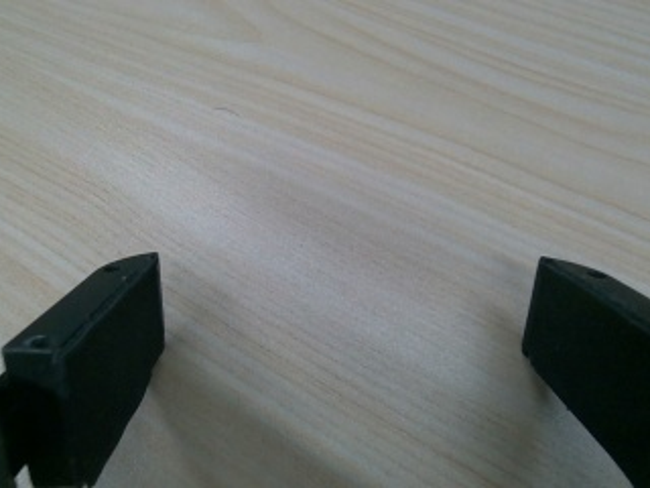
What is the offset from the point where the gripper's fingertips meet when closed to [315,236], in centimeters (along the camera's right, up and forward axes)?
(-0.5, 0.8, 0.3)

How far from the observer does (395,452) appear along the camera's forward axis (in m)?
0.092

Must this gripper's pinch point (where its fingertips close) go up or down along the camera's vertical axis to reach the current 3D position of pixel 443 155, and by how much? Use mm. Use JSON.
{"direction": "up", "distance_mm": 32}

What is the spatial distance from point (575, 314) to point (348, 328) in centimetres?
4.7

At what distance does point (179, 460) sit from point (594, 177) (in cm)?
13.0

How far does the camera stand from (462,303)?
109 millimetres

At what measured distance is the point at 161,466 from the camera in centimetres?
8.8

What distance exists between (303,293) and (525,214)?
64mm

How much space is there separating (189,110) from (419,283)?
86mm

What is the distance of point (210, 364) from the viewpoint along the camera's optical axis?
0.099 meters

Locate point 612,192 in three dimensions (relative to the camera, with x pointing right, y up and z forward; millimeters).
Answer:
(80, 14, 127)

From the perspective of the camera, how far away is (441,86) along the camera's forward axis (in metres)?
0.145

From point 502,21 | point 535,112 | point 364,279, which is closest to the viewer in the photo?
point 364,279

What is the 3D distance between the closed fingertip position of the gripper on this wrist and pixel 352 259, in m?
0.005

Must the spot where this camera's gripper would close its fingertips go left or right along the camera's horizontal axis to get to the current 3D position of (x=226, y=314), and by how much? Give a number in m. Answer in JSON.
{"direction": "left", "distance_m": 0.026}

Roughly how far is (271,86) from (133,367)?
0.101m

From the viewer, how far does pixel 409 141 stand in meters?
0.133

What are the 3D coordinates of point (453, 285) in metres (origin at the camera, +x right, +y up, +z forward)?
(0.032, -0.010, 0.112)

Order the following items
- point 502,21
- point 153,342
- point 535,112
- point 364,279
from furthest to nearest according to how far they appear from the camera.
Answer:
point 502,21 → point 535,112 → point 364,279 → point 153,342

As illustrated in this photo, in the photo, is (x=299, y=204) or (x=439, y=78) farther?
(x=439, y=78)

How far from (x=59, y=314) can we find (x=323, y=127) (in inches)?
3.70

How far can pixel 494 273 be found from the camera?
114 mm

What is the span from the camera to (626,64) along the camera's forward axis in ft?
0.502

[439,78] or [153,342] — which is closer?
[153,342]

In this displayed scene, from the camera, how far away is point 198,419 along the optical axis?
0.093m

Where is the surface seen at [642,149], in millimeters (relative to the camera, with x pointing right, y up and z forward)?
(93, 28, 135)
